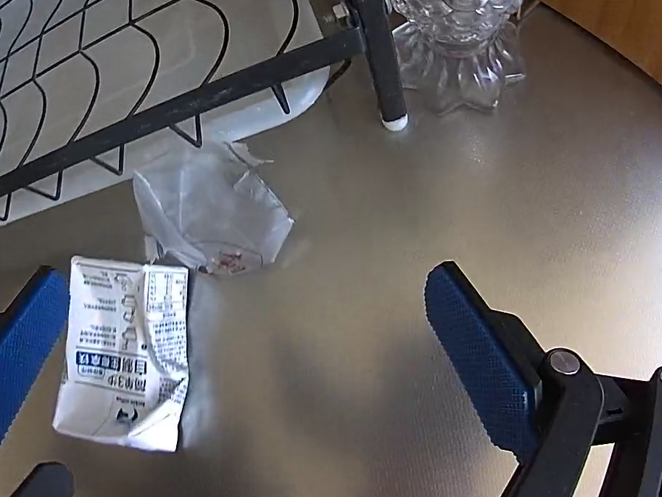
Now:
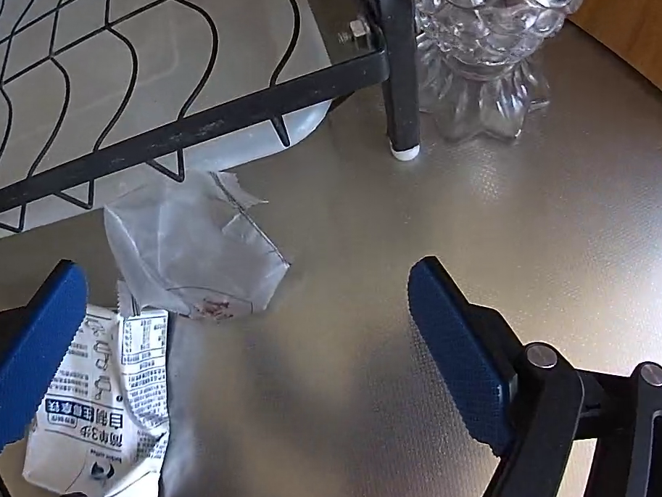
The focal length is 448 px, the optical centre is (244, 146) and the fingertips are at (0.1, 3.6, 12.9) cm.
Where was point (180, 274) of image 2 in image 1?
[198, 230]
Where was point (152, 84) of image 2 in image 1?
[173, 72]
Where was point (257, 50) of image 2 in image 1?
[262, 38]
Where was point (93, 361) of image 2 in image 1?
[120, 314]
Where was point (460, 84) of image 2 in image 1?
[439, 61]
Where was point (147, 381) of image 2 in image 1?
[169, 330]
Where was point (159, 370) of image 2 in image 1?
[180, 321]
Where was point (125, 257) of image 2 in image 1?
[152, 214]
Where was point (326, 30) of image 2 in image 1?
[321, 19]
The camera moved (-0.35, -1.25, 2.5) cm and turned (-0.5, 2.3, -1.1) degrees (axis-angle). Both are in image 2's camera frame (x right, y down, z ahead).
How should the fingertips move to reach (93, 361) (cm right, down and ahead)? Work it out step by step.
Same point in image 1: (120, 314)
Lens distortion: too large to triangulate
Depth ≈ 14.8 cm
Right of the camera ≈ -5.7 cm
Down from the camera ≈ 8.1 cm
From the fingertips = (right, down, depth) - fingertips = (-5.7, 8.1, 14.8) - (0.1, 3.6, 12.9) = (-5.8, 4.5, 1.9) cm
Between the fingers? no
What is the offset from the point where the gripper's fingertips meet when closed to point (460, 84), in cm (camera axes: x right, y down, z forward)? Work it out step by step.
Same point in image 1: (439, 61)
Lens distortion: large, but it has little effect on this depth
Without the rotation = (439, 61) rotated by (0.5, -2.3, 1.1) degrees = (420, 62)
Disparity in x = 420 - 460 = -40 px
Pixels from centre = 420 - 244 = 176 px
Depth = (focal length · move right - pixels from centre · move ahead) / disparity = (448 · (-0.35) - 176 · 2.5) / (-40) = (-156.8 - 440) / (-40) = -596.8 / (-40) = 14.9 cm
Right of the camera ≈ 7.9 cm
Down from the camera ≈ -2.3 cm
From the fingertips = (right, down, depth) - fingertips = (7.9, -2.3, 14.9) - (0.1, 3.6, 12.9) = (7.8, -5.9, 2.0) cm
Between the fingers? no
